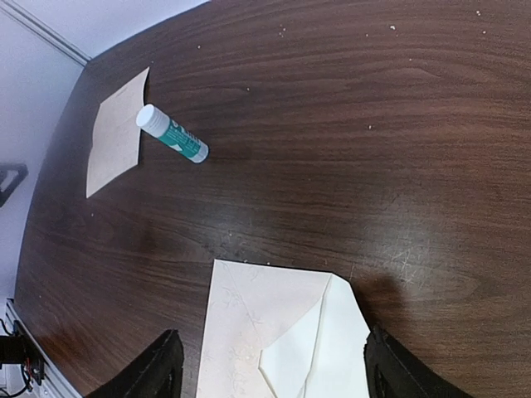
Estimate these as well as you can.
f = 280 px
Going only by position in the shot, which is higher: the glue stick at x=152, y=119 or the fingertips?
the glue stick at x=152, y=119
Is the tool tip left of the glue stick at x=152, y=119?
no
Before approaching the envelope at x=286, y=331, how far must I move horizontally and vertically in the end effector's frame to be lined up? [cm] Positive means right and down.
[+1.2, +9.7]
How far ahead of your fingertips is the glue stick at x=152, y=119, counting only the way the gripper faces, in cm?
17.4
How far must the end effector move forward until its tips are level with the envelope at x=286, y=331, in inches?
3.4
